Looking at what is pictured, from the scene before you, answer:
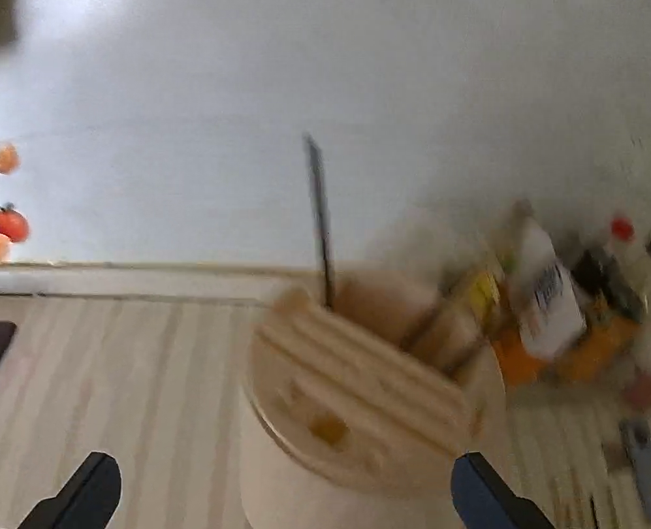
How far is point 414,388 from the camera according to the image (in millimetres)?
190

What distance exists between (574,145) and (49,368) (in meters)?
0.64

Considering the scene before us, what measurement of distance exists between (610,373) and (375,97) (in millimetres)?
439

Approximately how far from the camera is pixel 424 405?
185 millimetres

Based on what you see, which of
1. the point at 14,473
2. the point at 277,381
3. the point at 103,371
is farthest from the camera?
the point at 103,371

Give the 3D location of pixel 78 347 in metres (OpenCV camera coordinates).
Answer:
(-0.288, 0.088, 0.393)

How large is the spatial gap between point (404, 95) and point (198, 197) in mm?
230

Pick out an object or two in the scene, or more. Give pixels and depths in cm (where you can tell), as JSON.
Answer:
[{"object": "cream round utensil holder", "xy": [365, 411], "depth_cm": 17.6}, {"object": "dark chopstick", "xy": [318, 220]}, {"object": "blue phone", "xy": [647, 468]}]

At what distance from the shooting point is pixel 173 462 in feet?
1.03

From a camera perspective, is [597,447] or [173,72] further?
[597,447]

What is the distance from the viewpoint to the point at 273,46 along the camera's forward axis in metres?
0.31

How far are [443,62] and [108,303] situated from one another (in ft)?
1.53

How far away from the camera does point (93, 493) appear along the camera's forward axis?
7.1 centimetres

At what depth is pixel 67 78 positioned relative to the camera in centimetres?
29.6

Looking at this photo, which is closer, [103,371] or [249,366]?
[249,366]

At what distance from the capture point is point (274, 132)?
36.4 cm

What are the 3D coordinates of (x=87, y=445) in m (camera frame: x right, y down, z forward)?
(-0.230, 0.168, 0.306)

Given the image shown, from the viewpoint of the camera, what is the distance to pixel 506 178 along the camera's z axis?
39.9cm
